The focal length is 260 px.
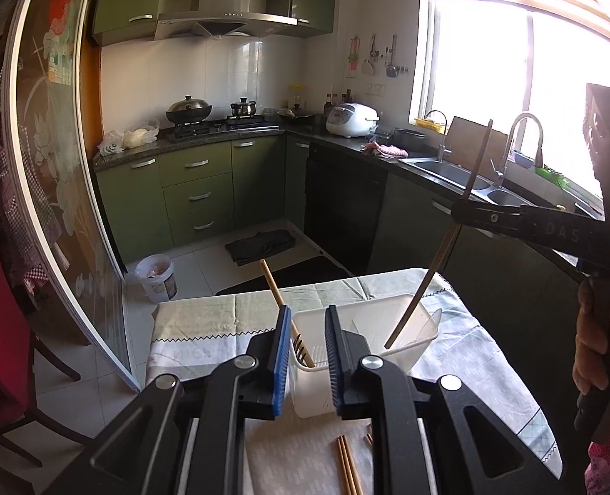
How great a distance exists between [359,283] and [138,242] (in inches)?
59.56

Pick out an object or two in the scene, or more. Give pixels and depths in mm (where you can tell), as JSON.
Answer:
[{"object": "light wooden chopstick", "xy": [278, 297]}, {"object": "white plastic utensil holder", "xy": [397, 326]}, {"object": "stick", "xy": [421, 288]}, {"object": "sink", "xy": [455, 174], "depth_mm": 1087}]

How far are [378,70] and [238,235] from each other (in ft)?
5.258

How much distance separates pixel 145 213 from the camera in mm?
1355

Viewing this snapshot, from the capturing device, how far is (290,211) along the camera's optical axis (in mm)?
1916

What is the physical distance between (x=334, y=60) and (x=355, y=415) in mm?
2207

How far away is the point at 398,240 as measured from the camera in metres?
1.121

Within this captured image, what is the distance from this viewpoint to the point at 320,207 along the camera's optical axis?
1.563 m

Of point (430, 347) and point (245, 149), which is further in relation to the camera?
point (245, 149)

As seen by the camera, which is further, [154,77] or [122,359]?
[154,77]

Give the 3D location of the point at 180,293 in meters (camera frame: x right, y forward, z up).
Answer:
(-0.744, 1.393, -0.276)

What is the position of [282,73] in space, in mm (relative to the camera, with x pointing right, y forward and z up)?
(-197, 1847, 1517)

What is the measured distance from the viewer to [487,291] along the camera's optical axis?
0.774m

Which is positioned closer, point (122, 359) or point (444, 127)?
point (122, 359)

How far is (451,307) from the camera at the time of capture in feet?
1.466

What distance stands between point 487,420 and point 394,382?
3.1cm

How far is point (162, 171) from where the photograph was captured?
1.290m

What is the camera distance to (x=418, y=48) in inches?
44.11
